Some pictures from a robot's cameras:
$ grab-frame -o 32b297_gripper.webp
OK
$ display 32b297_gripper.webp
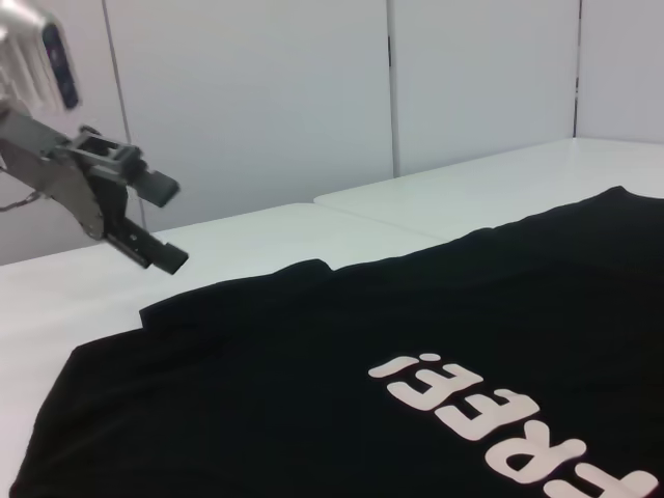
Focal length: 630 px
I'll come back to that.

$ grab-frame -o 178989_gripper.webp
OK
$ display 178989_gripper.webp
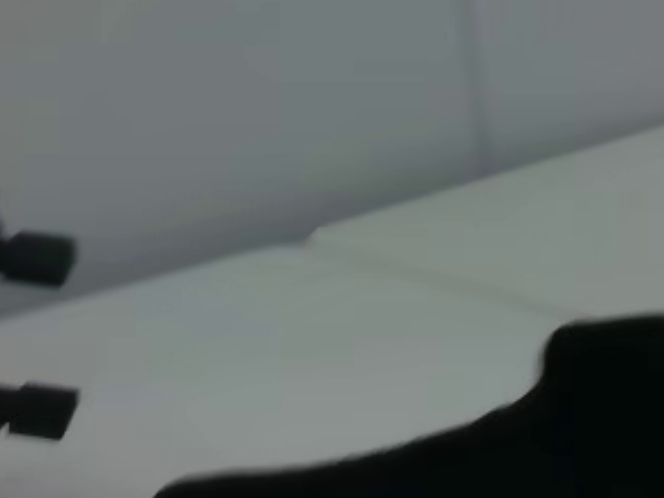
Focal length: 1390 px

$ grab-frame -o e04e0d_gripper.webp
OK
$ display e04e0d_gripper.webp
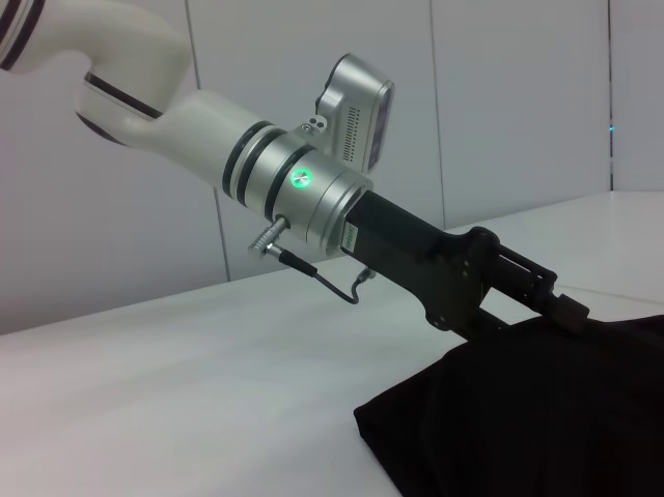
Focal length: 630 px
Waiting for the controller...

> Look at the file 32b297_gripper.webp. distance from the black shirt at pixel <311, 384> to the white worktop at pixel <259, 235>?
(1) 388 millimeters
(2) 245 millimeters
1
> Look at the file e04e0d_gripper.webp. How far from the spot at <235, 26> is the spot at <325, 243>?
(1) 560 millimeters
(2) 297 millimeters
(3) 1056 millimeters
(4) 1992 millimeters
1
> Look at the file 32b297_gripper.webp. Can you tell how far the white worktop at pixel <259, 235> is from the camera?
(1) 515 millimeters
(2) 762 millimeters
2
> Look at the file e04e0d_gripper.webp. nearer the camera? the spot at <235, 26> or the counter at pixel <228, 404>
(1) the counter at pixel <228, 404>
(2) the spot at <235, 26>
1
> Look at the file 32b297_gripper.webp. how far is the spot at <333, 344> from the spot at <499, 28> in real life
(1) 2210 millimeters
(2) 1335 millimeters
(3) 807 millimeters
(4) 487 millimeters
3
